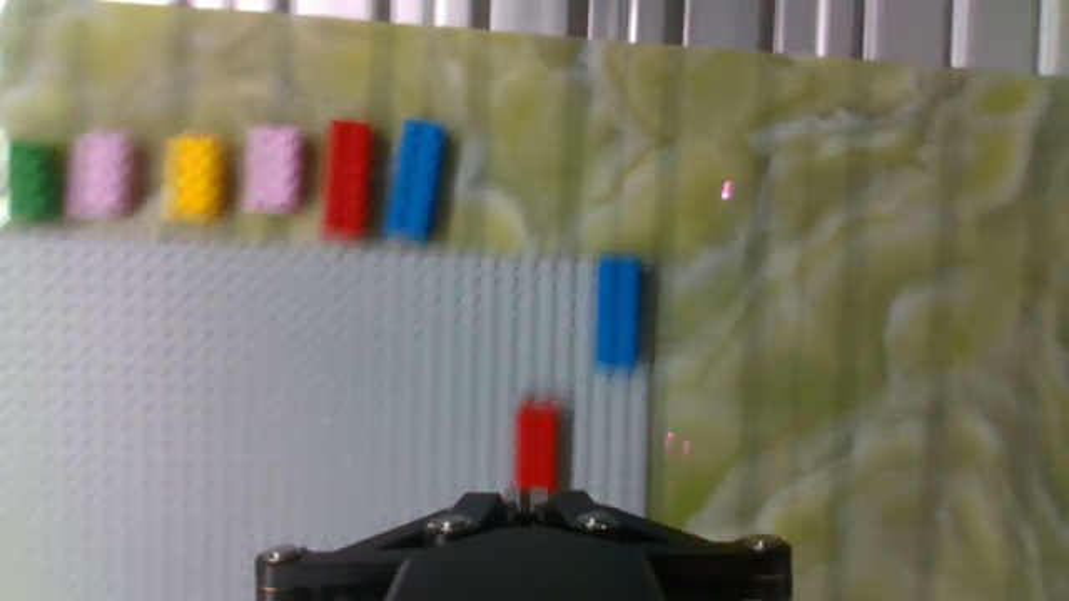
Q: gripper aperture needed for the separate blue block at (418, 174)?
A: 18 millimeters
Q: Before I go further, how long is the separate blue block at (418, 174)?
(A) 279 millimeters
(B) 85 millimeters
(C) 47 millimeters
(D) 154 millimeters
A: C
